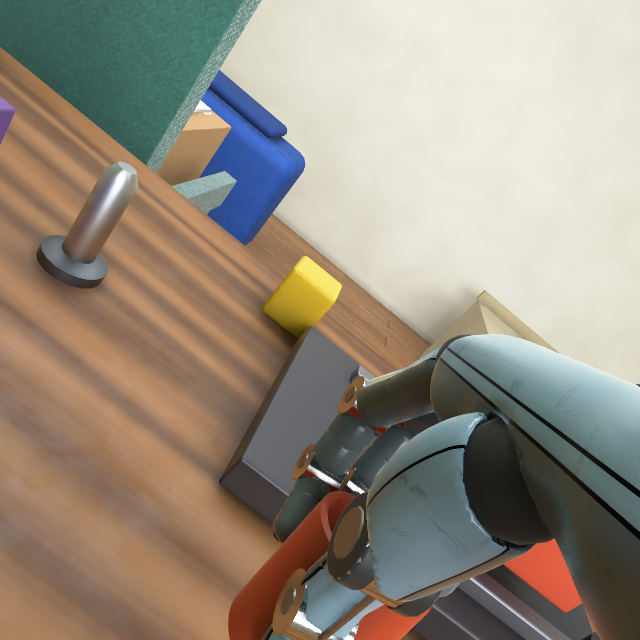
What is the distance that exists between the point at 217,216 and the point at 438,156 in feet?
4.53

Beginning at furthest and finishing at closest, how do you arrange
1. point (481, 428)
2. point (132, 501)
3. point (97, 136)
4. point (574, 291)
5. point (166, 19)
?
point (574, 291)
point (166, 19)
point (97, 136)
point (132, 501)
point (481, 428)

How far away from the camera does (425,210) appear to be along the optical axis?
3008mm

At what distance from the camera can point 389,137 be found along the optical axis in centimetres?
290.3

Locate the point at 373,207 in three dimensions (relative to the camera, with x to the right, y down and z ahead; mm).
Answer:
(310, -651, 3054)

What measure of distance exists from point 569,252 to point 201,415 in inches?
119.55

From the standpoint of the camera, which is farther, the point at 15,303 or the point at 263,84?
the point at 263,84

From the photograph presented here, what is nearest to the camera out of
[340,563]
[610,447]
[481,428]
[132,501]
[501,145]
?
[610,447]

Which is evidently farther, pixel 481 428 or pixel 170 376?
pixel 170 376

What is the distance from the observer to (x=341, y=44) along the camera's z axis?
278.1 cm

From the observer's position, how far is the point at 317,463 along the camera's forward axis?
8.01 inches

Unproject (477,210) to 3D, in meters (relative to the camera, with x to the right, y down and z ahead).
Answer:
(0.883, -0.614, 2.958)

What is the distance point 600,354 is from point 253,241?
2137mm

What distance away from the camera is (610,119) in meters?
2.69

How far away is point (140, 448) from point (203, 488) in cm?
4.0

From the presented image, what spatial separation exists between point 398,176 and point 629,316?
5.070 feet

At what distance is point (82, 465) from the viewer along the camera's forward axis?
0.825 feet

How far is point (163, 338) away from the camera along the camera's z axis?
1.188ft

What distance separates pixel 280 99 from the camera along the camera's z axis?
2.93m

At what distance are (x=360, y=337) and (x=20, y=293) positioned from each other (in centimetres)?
235.8

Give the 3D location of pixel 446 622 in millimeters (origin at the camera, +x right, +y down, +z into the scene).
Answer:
(73, 174, 303)

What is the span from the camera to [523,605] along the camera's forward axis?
1.096ft

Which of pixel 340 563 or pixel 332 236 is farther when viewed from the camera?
pixel 332 236
